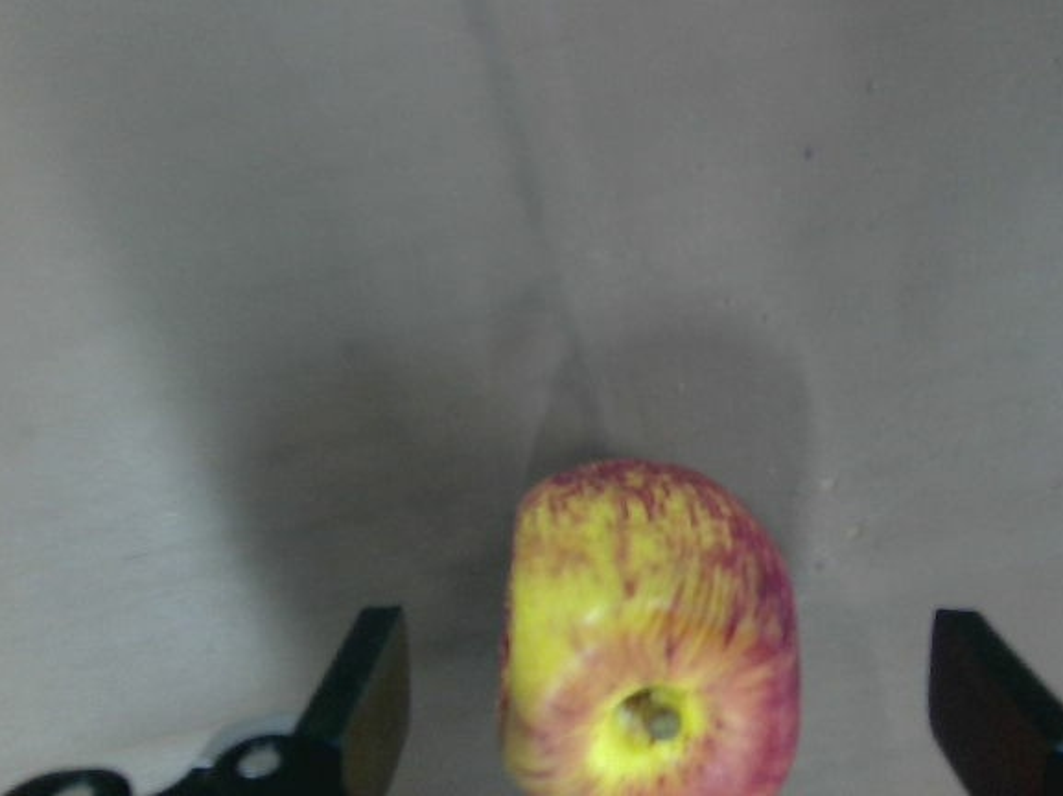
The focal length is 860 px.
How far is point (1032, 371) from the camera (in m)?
0.23
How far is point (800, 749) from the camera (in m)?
0.25
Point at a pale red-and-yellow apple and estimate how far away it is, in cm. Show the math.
Pixel: (651, 656)
Opposite edges: (507, 628), (794, 628)
Apparent size = 794 - 507 = 287 px
True size ≈ 5.9 cm
Distance from the camera = focal length × true size / apparent size = 860 × 5.9 / 287 = 17.7 cm
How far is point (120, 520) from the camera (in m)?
0.23
